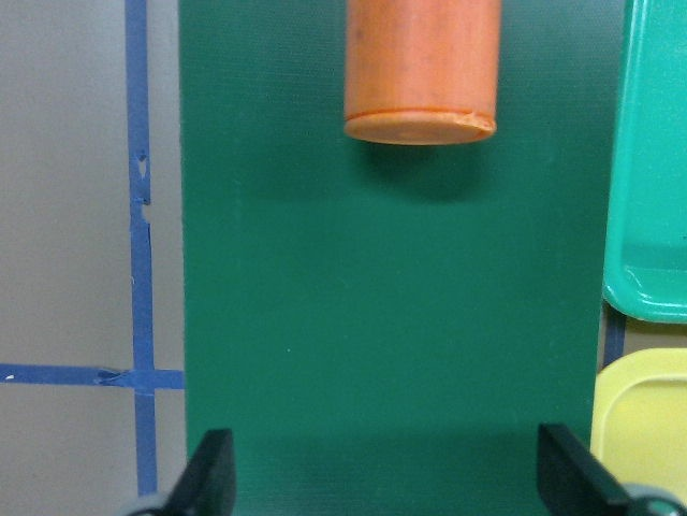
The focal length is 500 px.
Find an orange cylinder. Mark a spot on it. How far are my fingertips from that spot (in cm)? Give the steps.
Where the fingertips would meet: pixel (382, 438), depth ≈ 16.0 cm
Orange cylinder: pixel (421, 56), depth ≈ 13.0 cm
Ahead = object depth - fingertip depth = 13.0 - 16.0 = -3.0 cm
Right of the fingertips ≈ 0.8 cm
Down from the fingertips ≈ -11.0 cm
Straight-line distance = sqrt(ahead^2 + right^2 + down^2) = sqrt((-3.0)^2 + 0.8^2 + (-11.0)^2) = 11.4 cm
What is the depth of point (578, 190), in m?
0.173
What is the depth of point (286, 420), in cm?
18.3
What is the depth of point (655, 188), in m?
0.242
